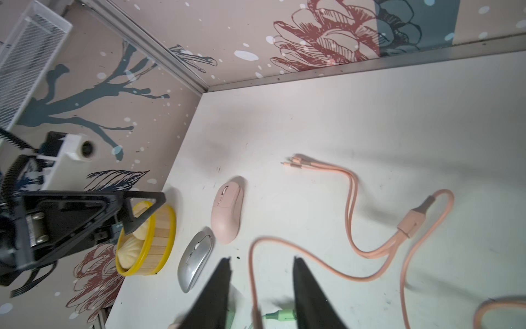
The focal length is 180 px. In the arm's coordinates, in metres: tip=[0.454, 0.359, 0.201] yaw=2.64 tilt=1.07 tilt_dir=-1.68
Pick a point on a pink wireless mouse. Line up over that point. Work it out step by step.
Pink wireless mouse: pixel (229, 196)
Going straight down, the gripper lands at: (347, 269)
Error right in the image ≈ -0.185 m
Error up in the image ≈ 0.110 m
Image right, in the arm's axes = (cos(yaw), sin(yaw)) = (cos(2.64), sin(2.64)) = (-0.877, 0.481)
Image up, in the arm's axes = (-sin(yaw), cos(yaw)) = (-0.481, -0.877)
Move = error right × image right + error up × image up = -0.185 × (-0.877, 0.481) + 0.110 × (-0.481, -0.877) = (0.109, -0.185) m
New position = tip + move = (0.454, 0.359) + (0.109, -0.185) = (0.563, 0.174) m
Distance to move = √(0.109² + (-0.185)²) = 0.215 m
Lined up before moving (within 0.02 m)? 0.215 ≥ 0.02, so no
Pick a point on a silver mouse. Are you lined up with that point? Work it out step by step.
Silver mouse: pixel (196, 254)
Going straight down, the gripper lands at: (347, 269)
Error right in the image ≈ -0.274 m
Error up in the image ≈ 0.020 m
Image right, in the arm's axes = (cos(yaw), sin(yaw)) = (cos(2.64), sin(2.64)) = (-0.877, 0.481)
Image up, in the arm's axes = (-sin(yaw), cos(yaw)) = (-0.481, -0.877)
Move = error right × image right + error up × image up = -0.274 × (-0.877, 0.481) + 0.020 × (-0.481, -0.877) = (0.231, -0.149) m
New position = tip + move = (0.454, 0.359) + (0.231, -0.149) = (0.685, 0.210) m
Distance to move = √(0.231² + (-0.149)²) = 0.275 m
Lined up (within 0.02 m)? 0.275 ≥ 0.02, so no
